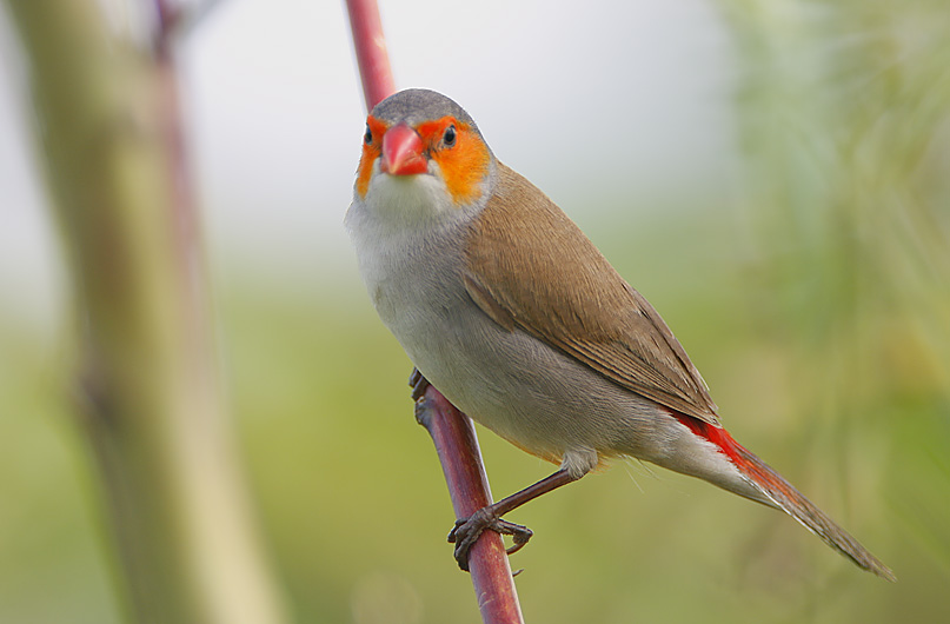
End to end, the bird at (532, 324) spans about 9.2 cm.
The span of the bird at (532, 324) from edge to edge is 4.4 cm.
